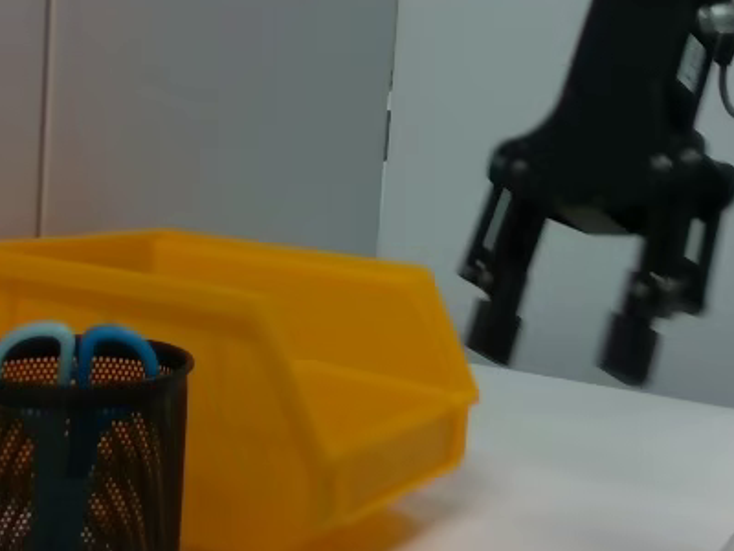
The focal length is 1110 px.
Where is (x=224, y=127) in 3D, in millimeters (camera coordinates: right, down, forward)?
(-96, -100, 757)

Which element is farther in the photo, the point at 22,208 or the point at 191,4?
the point at 191,4

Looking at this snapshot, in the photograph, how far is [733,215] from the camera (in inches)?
36.24

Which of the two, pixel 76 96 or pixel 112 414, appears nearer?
pixel 112 414

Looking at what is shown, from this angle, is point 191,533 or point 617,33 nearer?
point 617,33

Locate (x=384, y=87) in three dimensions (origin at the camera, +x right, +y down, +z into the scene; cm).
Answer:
(1.5, -16.3, 95.9)

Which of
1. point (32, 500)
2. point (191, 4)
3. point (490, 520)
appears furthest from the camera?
point (191, 4)

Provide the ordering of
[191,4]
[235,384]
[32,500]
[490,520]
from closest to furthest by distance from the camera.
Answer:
1. [32,500]
2. [235,384]
3. [490,520]
4. [191,4]

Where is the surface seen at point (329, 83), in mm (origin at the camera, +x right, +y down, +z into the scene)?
(-30, -151, 874)

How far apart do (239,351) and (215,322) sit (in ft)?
0.05

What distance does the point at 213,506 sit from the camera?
0.49 metres

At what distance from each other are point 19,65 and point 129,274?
0.544 ft

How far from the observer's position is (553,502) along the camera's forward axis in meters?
0.60

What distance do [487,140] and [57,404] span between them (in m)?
0.64

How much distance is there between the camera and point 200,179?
74.2 centimetres

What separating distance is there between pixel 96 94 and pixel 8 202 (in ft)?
0.28

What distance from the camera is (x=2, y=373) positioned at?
1.432 ft

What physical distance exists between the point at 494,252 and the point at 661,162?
0.07m

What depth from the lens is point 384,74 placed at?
3.135ft

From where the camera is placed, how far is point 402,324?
57.5cm

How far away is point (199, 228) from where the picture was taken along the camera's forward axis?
0.75 m

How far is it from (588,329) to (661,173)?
23.78 inches

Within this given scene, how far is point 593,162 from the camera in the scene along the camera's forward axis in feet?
1.23
